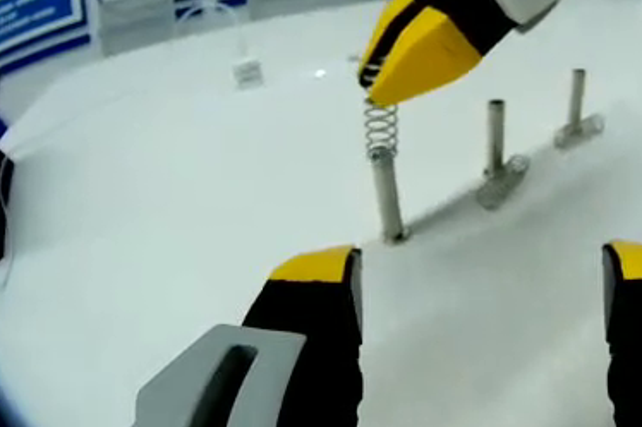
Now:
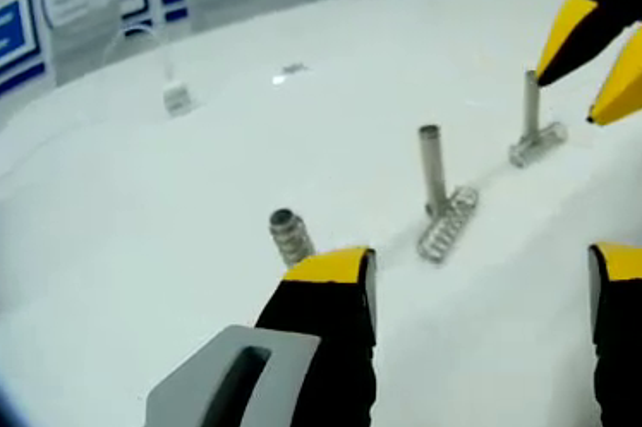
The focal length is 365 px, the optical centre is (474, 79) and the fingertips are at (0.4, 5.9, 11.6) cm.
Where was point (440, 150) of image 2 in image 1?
[503, 122]
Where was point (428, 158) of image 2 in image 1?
[493, 127]
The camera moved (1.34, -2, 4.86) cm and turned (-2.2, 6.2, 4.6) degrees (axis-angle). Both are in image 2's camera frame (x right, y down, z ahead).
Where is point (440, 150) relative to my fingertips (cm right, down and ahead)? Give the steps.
In image 1: (503, 122)
Lens distortion: small
Corrected for the turn = (503, 122) rotated by (2.2, -6.2, -4.6) degrees = (466, 107)
Parallax in y = 107 - 150 = -43 px
Pixels from centre = 107 - 79 = 28 px
Depth = (focal length × move down - pixels from centre × move ahead) / parallax = (365 × (-2) - 28 × 4.86) / (-43) = (-730 - 136.08) / (-43) = -866.08 / (-43) = 20.1 cm
Right of the camera = (x - centre x) × depth / focal length = (440 - 474) × 20.1 / 365 = -1.9 cm
Down from the camera = (y - centre y) × depth / focal length = (150 - 79) × 20.1 / 365 = 3.9 cm
From the fingertips = (right, down, depth) - fingertips = (-1.9, 3.9, 20.1) - (0.4, 5.9, 11.6) = (-2.3, -2.0, 8.5) cm
Between the fingers? no
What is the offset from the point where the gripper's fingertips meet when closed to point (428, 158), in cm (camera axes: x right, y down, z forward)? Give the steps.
In image 1: (493, 127)
Lens distortion: small
Corrected for the turn = (493, 127) rotated by (2.2, -6.2, -4.6) degrees = (457, 113)
Parallax in y = 113 - 158 = -45 px
Pixels from centre = 113 - 79 = 34 px
Depth = (focal length × move down - pixels from centre × move ahead) / parallax = (365 × (-2) - 34 × 4.86) / (-45) = (-730 - 165.24) / (-45) = -895.24 / (-45) = 19.9 cm
Right of the camera = (x - centre x) × depth / focal length = (428 - 474) × 19.9 / 365 = -2.5 cm
Down from the camera = (y - centre y) × depth / focal length = (158 - 79) × 19.9 / 365 = 4.3 cm
From the fingertips = (right, down, depth) - fingertips = (-2.5, 4.3, 19.9) - (0.4, 5.9, 11.6) = (-2.9, -1.6, 8.3) cm
Between the fingers? no
